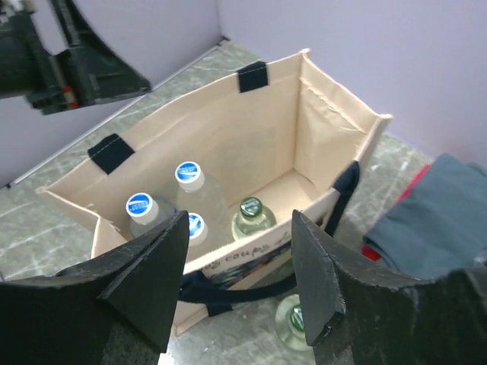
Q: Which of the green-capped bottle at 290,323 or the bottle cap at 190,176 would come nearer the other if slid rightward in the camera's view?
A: The bottle cap.
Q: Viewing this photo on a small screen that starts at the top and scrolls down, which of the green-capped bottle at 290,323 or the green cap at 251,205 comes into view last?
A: The green-capped bottle.
